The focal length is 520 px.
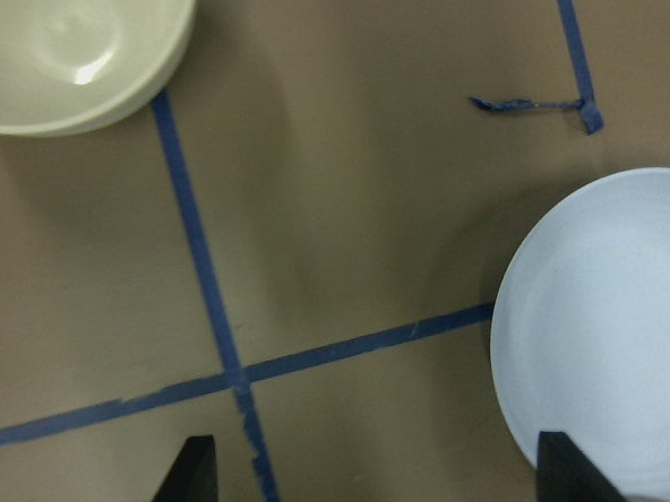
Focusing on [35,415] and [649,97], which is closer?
[35,415]

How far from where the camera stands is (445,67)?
306 millimetres

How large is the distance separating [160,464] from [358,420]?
111 millimetres

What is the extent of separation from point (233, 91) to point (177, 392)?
0.555ft

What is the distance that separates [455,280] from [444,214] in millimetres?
39

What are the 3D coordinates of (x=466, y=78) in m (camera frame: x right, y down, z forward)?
(0.077, -0.101, 0.308)

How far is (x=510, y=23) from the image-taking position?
0.31m

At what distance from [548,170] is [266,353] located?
7.73 inches

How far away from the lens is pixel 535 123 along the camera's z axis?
1.024 ft

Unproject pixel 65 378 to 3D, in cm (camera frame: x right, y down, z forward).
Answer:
(-14.5, 6.8, 27.9)

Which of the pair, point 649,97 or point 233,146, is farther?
point 649,97

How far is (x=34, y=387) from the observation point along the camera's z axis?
10.93 inches

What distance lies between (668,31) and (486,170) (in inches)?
5.81

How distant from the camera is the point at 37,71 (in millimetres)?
271

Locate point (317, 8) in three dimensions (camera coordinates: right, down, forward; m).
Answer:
(-0.010, -0.137, 0.298)

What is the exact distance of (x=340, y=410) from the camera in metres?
0.29

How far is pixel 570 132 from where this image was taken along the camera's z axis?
31.5cm

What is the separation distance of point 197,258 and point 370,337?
0.349 ft

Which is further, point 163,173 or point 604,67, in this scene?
point 604,67

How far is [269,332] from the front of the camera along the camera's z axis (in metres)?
0.29

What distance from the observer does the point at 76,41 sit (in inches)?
10.85
